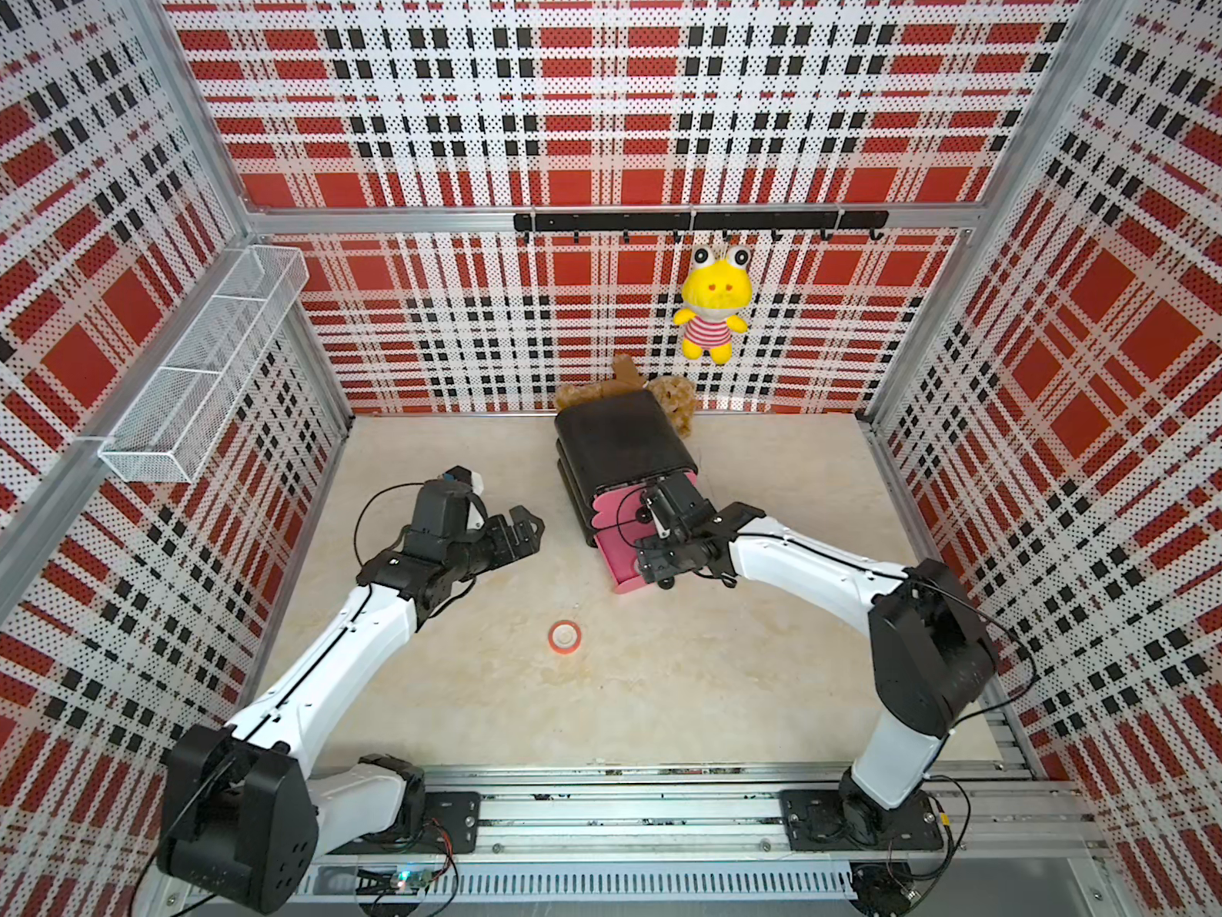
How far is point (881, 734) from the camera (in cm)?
58.0
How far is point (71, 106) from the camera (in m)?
0.627
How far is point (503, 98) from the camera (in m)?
0.799
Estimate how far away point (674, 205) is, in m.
0.922
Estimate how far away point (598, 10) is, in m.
0.721
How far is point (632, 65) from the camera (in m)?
0.766
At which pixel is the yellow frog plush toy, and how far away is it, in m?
(716, 288), 0.935 m
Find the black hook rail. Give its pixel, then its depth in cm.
(824, 221), 90.8 cm
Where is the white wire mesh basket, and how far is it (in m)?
(167, 435), 0.697 m
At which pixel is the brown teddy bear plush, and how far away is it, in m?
(676, 396), 1.154 m
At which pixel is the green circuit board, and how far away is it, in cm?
(367, 881), 73.8 cm
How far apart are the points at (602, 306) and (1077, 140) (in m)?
0.730
